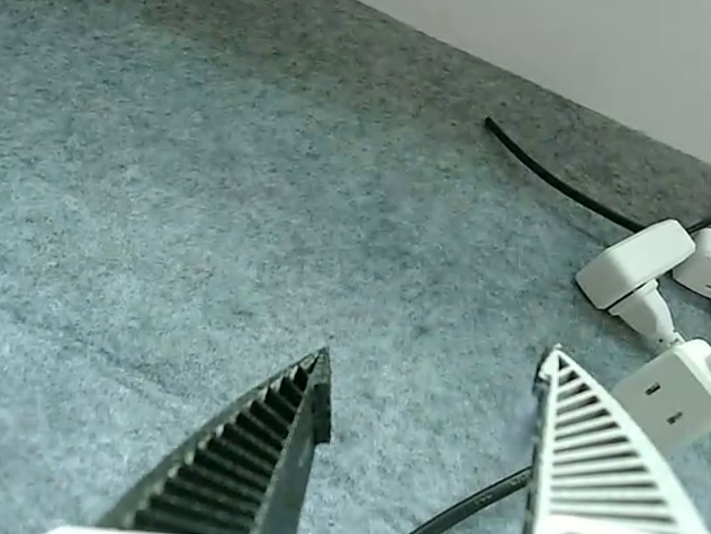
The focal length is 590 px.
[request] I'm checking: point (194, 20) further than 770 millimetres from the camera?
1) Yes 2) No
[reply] 2
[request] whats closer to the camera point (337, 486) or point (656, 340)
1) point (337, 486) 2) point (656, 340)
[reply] 1
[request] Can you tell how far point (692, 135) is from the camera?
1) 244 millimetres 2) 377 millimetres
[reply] 2
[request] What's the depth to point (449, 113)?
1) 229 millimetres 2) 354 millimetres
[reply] 2
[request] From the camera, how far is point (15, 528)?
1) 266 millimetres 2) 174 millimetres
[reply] 2
